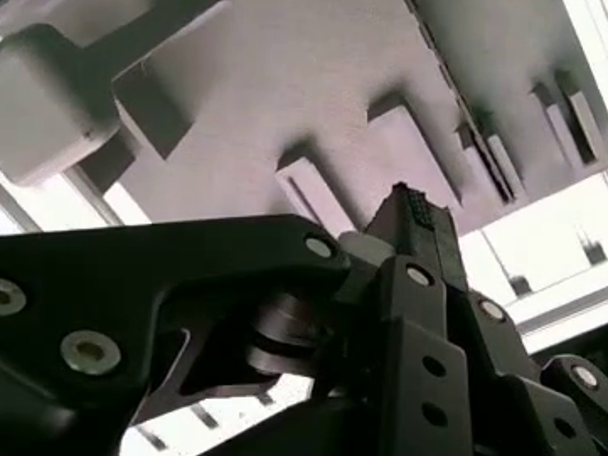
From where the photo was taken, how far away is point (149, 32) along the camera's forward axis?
0.664 feet

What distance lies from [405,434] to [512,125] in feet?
0.765

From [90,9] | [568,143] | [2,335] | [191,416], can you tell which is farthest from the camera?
[191,416]

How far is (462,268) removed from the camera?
0.136 meters

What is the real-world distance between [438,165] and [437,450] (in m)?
0.222

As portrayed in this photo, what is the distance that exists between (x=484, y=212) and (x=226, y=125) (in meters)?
0.123

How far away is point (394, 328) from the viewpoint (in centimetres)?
9.6

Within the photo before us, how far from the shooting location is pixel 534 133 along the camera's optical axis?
285 millimetres

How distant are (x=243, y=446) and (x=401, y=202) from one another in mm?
89

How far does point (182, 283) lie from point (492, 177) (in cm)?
20.7

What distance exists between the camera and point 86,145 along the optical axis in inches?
6.31

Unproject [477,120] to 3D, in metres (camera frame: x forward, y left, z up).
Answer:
(0.282, -0.074, 0.046)

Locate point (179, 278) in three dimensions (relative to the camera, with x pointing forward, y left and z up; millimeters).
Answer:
(93, 17, -7)

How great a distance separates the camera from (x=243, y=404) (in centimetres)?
39.2

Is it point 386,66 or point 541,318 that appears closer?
point 386,66

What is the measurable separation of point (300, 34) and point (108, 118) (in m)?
0.135

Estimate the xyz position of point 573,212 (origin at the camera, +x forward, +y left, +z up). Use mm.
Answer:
(308, -128, 7)

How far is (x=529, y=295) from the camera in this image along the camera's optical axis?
0.332m

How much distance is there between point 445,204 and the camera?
29.5 cm

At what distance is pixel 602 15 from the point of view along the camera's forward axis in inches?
10.41

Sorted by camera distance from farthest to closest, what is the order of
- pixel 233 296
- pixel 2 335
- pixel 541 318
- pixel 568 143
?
pixel 541 318 > pixel 568 143 > pixel 233 296 > pixel 2 335

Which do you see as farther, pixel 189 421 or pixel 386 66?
pixel 189 421

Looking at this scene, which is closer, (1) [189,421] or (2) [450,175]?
(2) [450,175]
